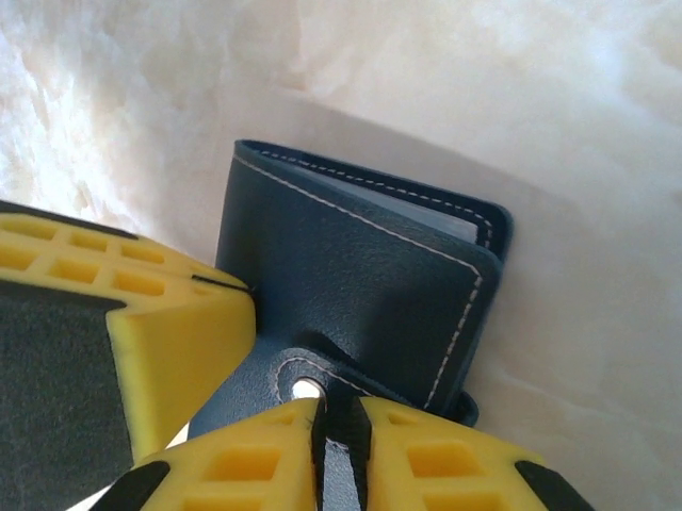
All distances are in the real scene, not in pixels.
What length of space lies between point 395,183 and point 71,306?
69 millimetres

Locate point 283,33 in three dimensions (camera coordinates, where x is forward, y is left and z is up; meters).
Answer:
(0.116, 0.016, 0.063)

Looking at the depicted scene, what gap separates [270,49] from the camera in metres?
0.120

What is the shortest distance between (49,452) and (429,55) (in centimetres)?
10.9

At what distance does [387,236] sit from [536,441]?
0.173 feet

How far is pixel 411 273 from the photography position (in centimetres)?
8.1

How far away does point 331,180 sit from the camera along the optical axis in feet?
0.350

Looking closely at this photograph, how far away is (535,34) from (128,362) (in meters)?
0.097

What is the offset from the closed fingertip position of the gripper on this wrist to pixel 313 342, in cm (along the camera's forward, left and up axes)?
(0.5, 0.7, 1.6)

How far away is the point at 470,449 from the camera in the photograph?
6.8 centimetres

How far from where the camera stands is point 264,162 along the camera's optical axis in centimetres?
10.2

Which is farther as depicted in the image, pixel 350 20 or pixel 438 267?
pixel 350 20

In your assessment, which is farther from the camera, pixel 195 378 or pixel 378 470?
pixel 195 378

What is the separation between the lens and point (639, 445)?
75 millimetres

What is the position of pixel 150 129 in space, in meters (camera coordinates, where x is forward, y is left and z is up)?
(0.161, 0.073, 0.051)

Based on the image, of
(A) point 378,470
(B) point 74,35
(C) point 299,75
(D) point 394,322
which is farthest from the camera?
(B) point 74,35

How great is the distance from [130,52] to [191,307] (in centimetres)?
13.1

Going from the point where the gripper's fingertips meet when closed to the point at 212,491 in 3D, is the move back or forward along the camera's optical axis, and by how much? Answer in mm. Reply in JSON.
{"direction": "back", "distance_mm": 36}

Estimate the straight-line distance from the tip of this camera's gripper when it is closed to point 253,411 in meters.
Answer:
0.034

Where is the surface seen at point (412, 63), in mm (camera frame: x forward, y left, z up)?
(94, -16, 44)

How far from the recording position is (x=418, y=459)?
0.229 feet

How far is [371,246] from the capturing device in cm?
8.5

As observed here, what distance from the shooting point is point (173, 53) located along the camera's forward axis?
14.7 centimetres

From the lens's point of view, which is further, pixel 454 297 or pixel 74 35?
pixel 74 35

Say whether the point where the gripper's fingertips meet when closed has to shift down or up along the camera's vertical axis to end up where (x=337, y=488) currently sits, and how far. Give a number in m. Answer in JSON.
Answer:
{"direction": "down", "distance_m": 0.021}

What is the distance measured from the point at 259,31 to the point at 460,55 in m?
0.064

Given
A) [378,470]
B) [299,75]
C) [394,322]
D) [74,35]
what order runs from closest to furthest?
[378,470], [394,322], [299,75], [74,35]
